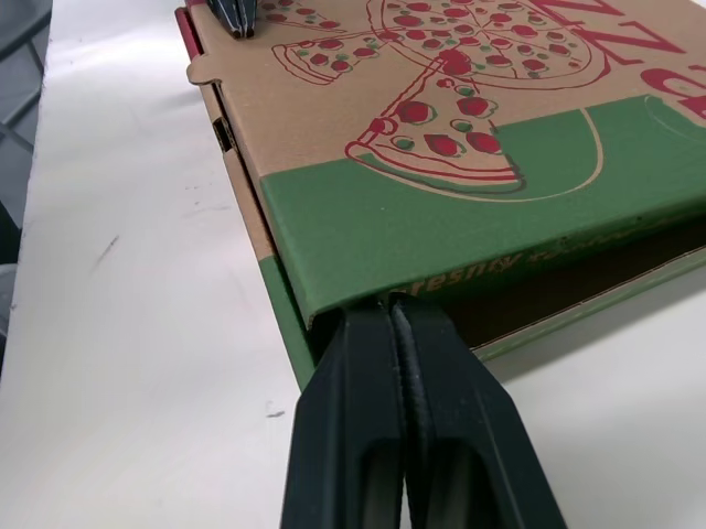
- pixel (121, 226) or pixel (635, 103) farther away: pixel (121, 226)
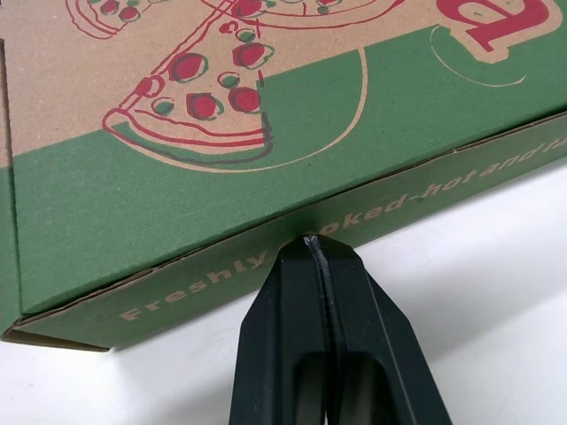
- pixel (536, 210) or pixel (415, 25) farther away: pixel (536, 210)
